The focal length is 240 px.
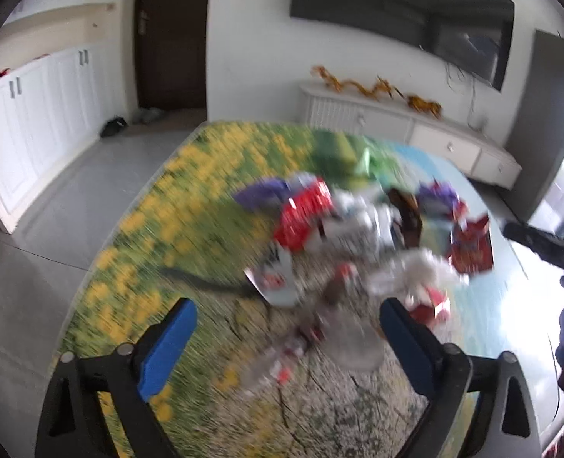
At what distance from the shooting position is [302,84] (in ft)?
3.796

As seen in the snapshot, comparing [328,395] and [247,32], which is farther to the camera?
[247,32]

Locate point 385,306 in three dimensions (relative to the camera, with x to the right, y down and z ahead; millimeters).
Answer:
(48, 36, 98)

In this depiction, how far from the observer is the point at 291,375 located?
14.6 cm

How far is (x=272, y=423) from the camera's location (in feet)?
0.388

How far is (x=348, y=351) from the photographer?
160 millimetres

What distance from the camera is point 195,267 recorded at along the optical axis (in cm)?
20.7

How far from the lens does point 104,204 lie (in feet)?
3.252

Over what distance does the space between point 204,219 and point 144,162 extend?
1.338 meters

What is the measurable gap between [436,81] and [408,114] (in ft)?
1.660

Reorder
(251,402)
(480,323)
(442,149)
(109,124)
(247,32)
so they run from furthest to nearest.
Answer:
(109,124)
(442,149)
(247,32)
(480,323)
(251,402)

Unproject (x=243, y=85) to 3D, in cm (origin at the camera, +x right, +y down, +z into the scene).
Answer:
(-24.5, -89.9, 126.8)

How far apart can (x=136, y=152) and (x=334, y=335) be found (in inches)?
67.36

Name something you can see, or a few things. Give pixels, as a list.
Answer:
- clear plastic bottle (276, 365)

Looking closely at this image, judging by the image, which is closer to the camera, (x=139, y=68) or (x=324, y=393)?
(x=324, y=393)

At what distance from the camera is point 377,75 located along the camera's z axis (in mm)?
1142

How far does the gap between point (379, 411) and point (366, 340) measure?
6.2cm

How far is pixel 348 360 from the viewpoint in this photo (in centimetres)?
15.4
